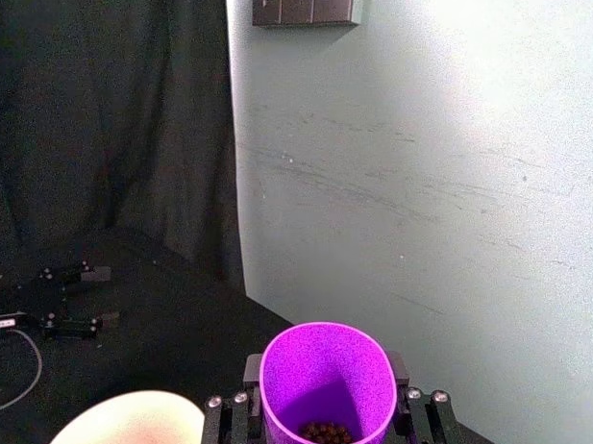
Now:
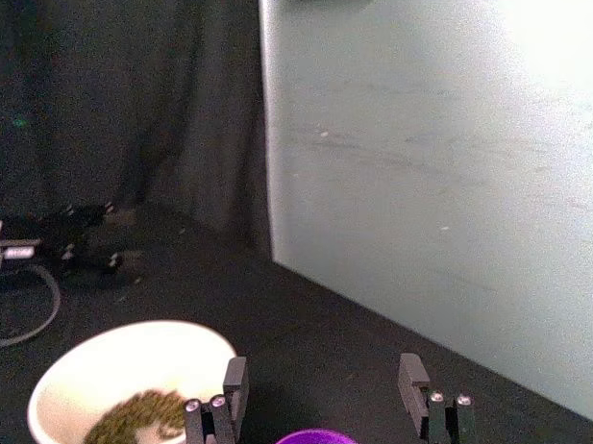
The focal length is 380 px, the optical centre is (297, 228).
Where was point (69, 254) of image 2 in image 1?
[51, 324]
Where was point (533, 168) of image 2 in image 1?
[478, 210]
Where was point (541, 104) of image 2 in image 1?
[485, 155]
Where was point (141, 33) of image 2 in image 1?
[108, 62]
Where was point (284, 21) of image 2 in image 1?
[251, 48]
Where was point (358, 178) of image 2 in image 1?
[323, 204]
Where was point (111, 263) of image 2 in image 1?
[92, 328]
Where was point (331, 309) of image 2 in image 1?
hidden
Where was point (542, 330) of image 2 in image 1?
[484, 350]
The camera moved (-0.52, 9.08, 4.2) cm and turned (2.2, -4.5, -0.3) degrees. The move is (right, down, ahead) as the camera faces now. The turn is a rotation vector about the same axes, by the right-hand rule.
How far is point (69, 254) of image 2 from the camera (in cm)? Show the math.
Match in image 1: (51, 324)
Lens distortion: small
Without the rotation = (51, 324) rotated by (-2.2, 4.5, 0.3) degrees = (89, 334)
Shift in y = 334 - 254 = 80 px
Pixels from centre = 334 - 228 = 106 px
Depth = (focal length · move down - pixels from centre · move ahead) / shift = (380 · 9.08 - 106 · 4.2) / 80 = (3450.4 - 445.2) / 80 = 3005.2 / 80 = 37.6 cm
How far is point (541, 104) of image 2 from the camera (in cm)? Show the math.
Match in image 1: (485, 155)
Lens distortion: small
Without the rotation = (485, 155) rotated by (-2.2, 4.5, 0.3) degrees = (523, 168)
Shift in y = 168 - 104 = 64 px
Pixels from centre = 168 - 228 = -60 px
Depth = (focal length · move down - pixels from centre · move ahead) / shift = (380 · 9.08 - (-60) · 4.2) / 64 = (3450.4 - (-252)) / 64 = 3702.4 / 64 = 57.9 cm
